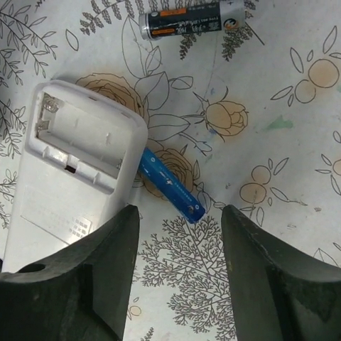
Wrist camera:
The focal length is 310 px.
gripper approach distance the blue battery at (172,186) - 0.2 inches
